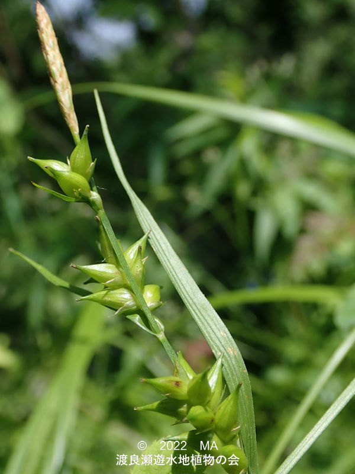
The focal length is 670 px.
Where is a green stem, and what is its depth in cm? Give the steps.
Pixel: (134, 285)
Opposite edges: (94, 207), (174, 364)
Size in pixels = sqrt((174 - 94)^2 + (364 - 207)^2) = 176 px
Real size ≈ 2.5 cm
Depth = focal length * real size / size in pixels = 670 * 2.5 / 176 = 9.5 cm
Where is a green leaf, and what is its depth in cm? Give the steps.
Pixel: (51, 275)
Opposite edges: (9, 249), (85, 295)
Size in pixels = sqrt((85 - 9)^2 + (295 - 249)^2) = 89 px
Real size ≈ 1.4 cm
Depth = focal length * real size / size in pixels = 670 * 1.4 / 89 = 10.5 cm
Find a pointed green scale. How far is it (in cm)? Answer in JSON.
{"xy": [113, 299], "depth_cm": 9.5}
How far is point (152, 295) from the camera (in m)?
0.100
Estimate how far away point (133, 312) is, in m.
0.096
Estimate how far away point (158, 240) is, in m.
0.107
